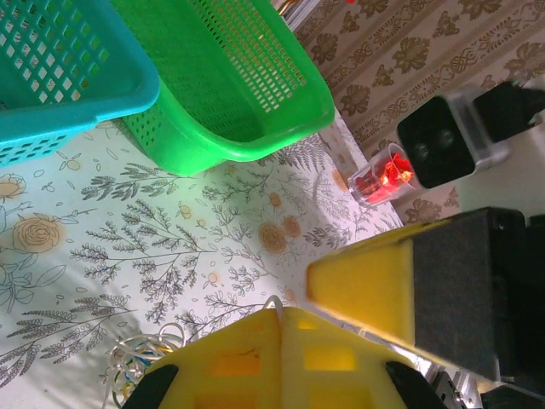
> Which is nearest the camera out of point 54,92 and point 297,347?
point 297,347
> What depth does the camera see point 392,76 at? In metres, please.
0.661
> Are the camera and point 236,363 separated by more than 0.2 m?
nope
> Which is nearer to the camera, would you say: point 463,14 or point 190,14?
point 190,14
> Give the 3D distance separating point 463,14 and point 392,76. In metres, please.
0.150
